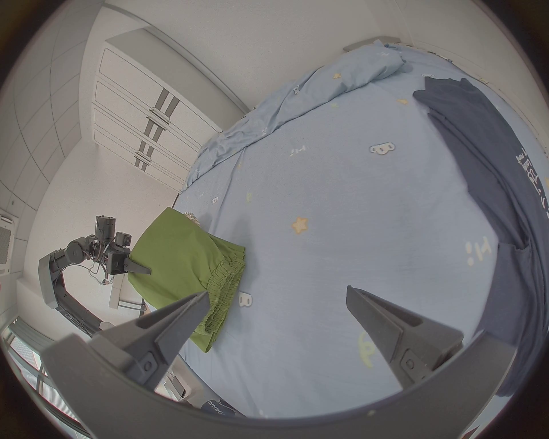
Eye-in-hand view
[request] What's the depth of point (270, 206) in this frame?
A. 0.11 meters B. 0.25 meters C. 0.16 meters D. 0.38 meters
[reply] D. 0.38 meters
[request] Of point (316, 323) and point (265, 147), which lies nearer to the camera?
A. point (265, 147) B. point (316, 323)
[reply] B. point (316, 323)
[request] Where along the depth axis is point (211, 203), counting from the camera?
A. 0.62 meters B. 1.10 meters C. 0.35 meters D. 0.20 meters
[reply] A. 0.62 meters
